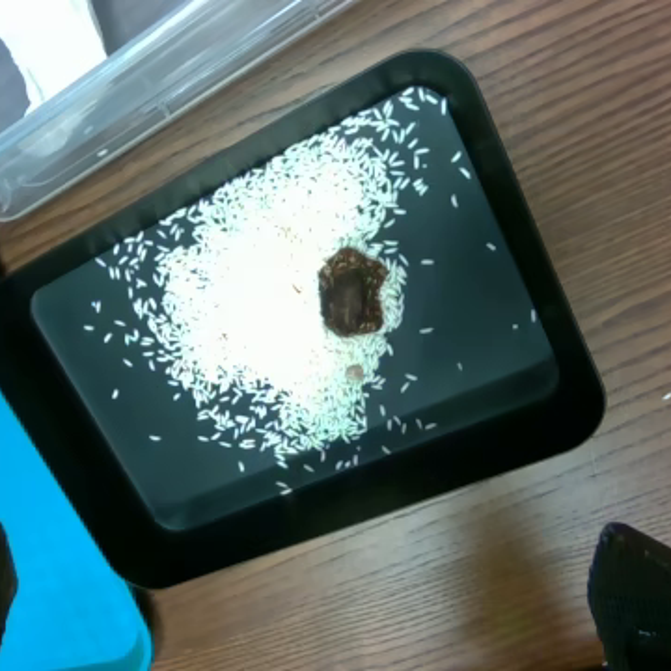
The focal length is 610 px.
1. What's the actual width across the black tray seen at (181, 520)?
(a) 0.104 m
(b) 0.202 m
(b)
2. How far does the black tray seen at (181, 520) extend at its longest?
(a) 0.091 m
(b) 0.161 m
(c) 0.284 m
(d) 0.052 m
(c)
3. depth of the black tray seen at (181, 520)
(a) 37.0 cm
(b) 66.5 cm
(a)
